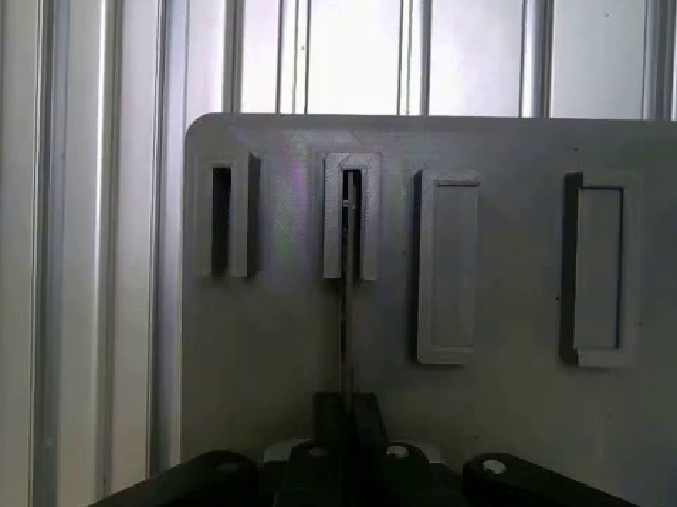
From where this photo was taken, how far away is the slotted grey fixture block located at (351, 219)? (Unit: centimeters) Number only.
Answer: 15.5
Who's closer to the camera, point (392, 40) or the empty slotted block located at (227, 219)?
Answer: empty slotted block located at (227, 219)
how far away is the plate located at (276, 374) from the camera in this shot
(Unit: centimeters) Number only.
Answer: 17.6
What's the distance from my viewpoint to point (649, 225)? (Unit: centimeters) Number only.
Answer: 17.8
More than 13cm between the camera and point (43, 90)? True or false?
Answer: True
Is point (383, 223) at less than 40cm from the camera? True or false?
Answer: True
